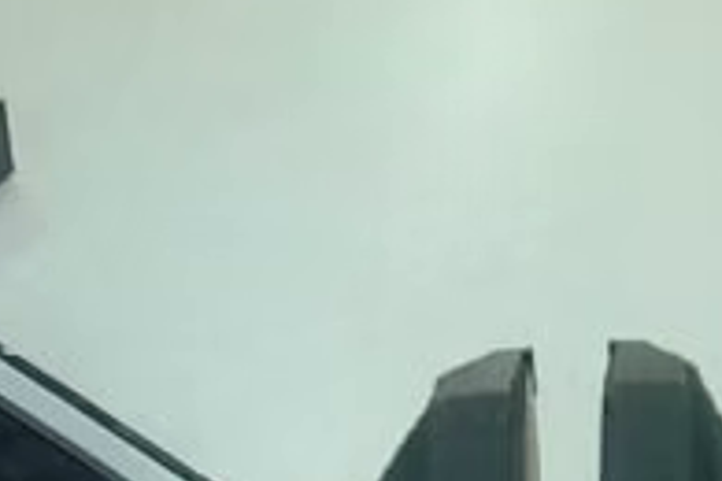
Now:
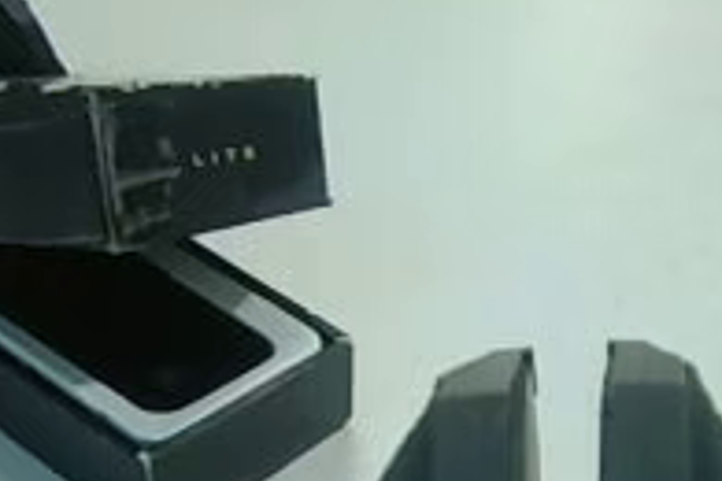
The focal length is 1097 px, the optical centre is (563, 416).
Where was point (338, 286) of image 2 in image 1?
[216, 435]
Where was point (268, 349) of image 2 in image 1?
out of view
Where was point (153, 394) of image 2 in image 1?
out of view
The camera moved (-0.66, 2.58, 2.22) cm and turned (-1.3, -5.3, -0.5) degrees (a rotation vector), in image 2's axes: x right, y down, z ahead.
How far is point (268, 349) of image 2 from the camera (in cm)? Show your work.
In image 1: out of view, so can't triangulate
Estimated depth ≈ 20.6 cm
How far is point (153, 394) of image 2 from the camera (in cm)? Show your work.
In image 1: out of view, so can't triangulate
Estimated depth ≈ 19.3 cm
